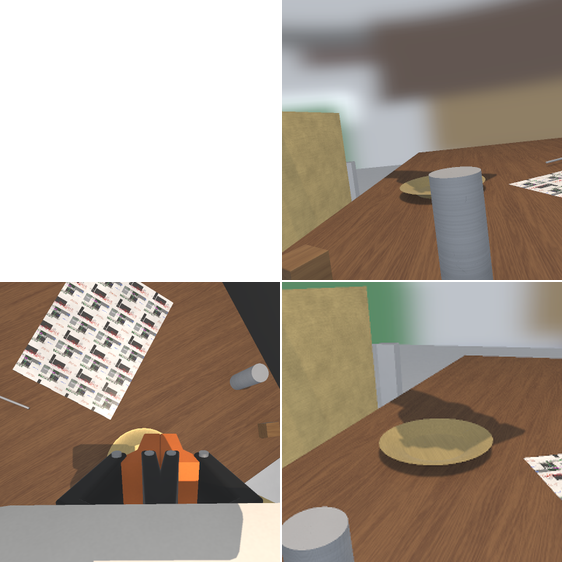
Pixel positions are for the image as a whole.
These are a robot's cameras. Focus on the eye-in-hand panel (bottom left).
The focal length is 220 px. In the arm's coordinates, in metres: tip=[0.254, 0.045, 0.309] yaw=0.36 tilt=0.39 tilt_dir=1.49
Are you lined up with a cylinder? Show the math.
Cylinder: pixel (250, 376)
Spot straight below the gripper: (132, 435)
Gap right in the image ~ 0.227 m
Gap up in the image ~ 0.117 m
Image right, in the arm's axes = (cos(yaw), sin(yaw)) = (cos(0.36), sin(0.36)) = (0.936, 0.352)
Image up, in the arm's axes = (-sin(yaw), cos(yaw)) = (-0.352, 0.936)
Move = gap right * image right + gap up * image up = 0.227 * (0.936, 0.352) + 0.117 * (-0.352, 0.936) = (0.171, 0.189) m
Goal = tip + move = (0.254, 0.045) + (0.171, 0.189) = (0.425, 0.234) m
Distance to move = sqrt(0.171**2 + 0.189**2) = 0.255 m
Lined up (within 0.02 m)? 0.255 >= 0.02, so no
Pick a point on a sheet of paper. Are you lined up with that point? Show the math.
Sheet of paper: pixel (94, 341)
Spot straight below the gripper: (132, 435)
Gap right in the image ~ -0.078 m
Gap up in the image ~ 0.197 m
Image right, in the arm's axes = (cos(yaw), sin(yaw)) = (cos(0.36), sin(0.36)) = (0.936, 0.352)
Image up, in the arm's axes = (-sin(yaw), cos(yaw)) = (-0.352, 0.936)
Move = gap right * image right + gap up * image up = -0.078 * (0.936, 0.352) + 0.197 * (-0.352, 0.936) = (-0.142, 0.157) m
Goal = tip + move = (0.254, 0.045) + (-0.142, 0.157) = (0.112, 0.202) m
Distance to move = sqrt((-0.142)**2 + 0.157**2) = 0.212 m
Lined up (within 0.02 m)? 0.212 >= 0.02, so no
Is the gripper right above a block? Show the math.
Block: pixel (269, 429)
Spot straight below the gripper: (132, 435)
Gap right in the image ~ 0.303 m
Gap up in the image ~ 0.011 m
Image right, in the arm's axes = (cos(yaw), sin(yaw)) = (cos(0.36), sin(0.36)) = (0.936, 0.352)
Image up, in the arm's axes = (-sin(yaw), cos(yaw)) = (-0.352, 0.936)
Move = gap right * image right + gap up * image up = 0.303 * (0.936, 0.352) + 0.011 * (-0.352, 0.936) = (0.280, 0.117) m
Goal = tip + move = (0.254, 0.045) + (0.280, 0.117) = (0.534, 0.162) m
Distance to move = sqrt(0.280**2 + 0.117**2) = 0.303 m
Lined up (within 0.02 m)? 0.303 >= 0.02, so no
